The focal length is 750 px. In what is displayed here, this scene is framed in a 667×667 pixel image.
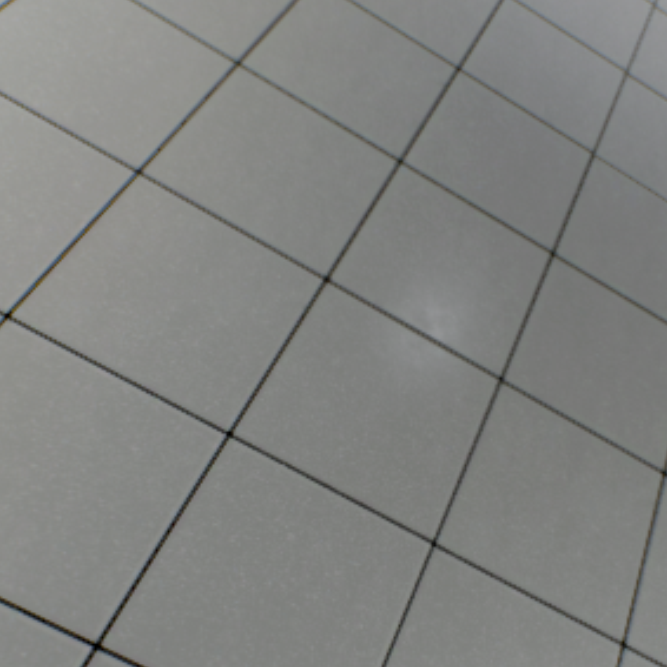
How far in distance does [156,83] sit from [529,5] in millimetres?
1425

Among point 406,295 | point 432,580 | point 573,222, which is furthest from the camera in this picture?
point 573,222

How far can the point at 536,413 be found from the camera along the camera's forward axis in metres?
1.86

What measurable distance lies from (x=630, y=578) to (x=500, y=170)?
4.11 feet

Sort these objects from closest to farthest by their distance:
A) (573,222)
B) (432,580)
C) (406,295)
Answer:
(432,580)
(406,295)
(573,222)

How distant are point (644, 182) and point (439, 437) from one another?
1.29m

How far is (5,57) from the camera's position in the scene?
2046 mm

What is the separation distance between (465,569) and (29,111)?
1.46 metres

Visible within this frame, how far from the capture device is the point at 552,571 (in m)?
1.62

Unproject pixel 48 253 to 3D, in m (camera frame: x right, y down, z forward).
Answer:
(-0.60, -0.15, 1.76)

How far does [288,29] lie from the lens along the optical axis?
2.40m

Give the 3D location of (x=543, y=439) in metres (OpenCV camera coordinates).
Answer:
(0.53, 0.27, 1.82)

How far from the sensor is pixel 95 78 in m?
2.09

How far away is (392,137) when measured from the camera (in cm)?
228

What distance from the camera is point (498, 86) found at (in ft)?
8.37

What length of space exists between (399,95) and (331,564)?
4.79 feet

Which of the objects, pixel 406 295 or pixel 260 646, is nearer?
pixel 260 646

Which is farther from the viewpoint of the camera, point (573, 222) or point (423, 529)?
point (573, 222)

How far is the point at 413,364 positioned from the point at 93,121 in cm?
96

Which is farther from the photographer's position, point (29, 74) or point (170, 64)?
point (170, 64)

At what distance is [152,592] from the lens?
1.39 meters

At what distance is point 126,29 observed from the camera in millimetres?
2215

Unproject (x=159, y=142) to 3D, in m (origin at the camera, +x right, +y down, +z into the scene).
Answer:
(-0.41, -0.43, 2.03)
